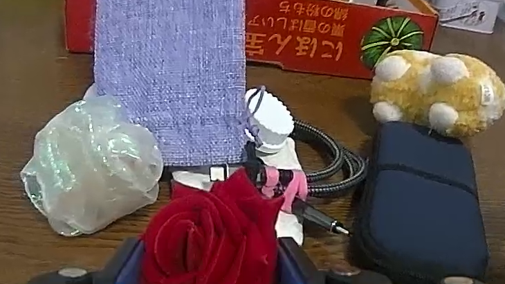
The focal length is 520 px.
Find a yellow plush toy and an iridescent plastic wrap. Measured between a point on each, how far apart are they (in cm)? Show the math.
Yellow plush toy: at (450, 94), depth ≈ 29.6 cm
Iridescent plastic wrap: at (96, 165), depth ≈ 23.0 cm
Difference in the image plane ≈ 20.3 cm
Depth difference = 29.6 − 23.0 = 6.6 cm
Total distance = √(difference in the image plane² + depth difference²) = √(20.3² + 6.6²) = 21.3 cm
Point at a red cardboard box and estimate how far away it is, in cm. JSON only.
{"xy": [319, 12], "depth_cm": 41.6}
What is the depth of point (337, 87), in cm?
42.9
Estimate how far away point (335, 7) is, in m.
0.41
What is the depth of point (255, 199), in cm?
14.9
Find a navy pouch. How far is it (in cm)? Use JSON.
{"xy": [419, 222], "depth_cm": 24.5}
